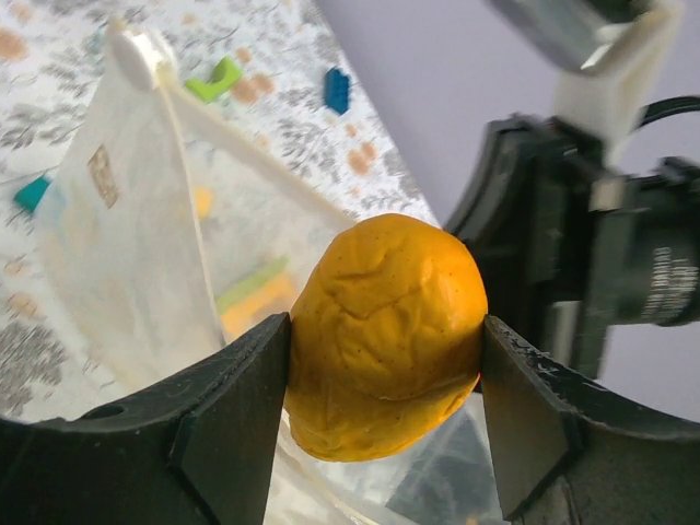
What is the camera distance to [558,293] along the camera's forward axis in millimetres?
155

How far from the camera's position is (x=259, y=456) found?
11.4 centimetres

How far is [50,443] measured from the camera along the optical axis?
0.153 ft

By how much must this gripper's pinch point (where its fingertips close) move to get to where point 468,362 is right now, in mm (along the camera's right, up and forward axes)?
(23, -8, -20)

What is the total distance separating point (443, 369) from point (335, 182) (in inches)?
19.97

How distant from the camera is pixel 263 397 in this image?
116 millimetres

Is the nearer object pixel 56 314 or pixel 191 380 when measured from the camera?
pixel 191 380

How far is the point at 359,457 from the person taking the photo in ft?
0.446

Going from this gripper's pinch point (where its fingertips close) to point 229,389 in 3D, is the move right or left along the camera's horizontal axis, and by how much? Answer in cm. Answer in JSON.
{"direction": "left", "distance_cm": 3.4}

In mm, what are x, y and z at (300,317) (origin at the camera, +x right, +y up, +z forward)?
(-14, -16, 138)

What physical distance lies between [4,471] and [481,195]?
15.4cm

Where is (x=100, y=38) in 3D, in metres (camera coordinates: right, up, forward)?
(-0.232, 0.209, 0.458)

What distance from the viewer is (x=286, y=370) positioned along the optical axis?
141mm

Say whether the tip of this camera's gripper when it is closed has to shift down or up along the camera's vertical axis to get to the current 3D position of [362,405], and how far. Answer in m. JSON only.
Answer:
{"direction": "down", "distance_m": 0.018}

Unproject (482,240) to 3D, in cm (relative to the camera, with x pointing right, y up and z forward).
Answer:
(4.7, 0.8, 16.2)

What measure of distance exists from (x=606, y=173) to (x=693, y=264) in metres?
0.051

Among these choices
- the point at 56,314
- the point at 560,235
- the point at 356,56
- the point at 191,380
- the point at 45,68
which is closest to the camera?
the point at 191,380

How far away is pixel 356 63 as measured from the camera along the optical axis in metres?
0.762

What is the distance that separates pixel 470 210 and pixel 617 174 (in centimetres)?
5.4

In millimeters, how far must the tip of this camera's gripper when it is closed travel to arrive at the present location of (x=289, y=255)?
365

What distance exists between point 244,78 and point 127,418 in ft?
1.847

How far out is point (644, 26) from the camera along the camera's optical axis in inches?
5.07

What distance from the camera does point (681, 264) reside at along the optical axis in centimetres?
15.0

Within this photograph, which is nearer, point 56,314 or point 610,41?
point 610,41

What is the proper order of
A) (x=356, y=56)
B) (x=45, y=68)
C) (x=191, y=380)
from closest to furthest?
(x=191, y=380)
(x=45, y=68)
(x=356, y=56)

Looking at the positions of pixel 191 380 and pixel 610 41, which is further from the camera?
pixel 610 41

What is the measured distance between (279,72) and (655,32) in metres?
0.553
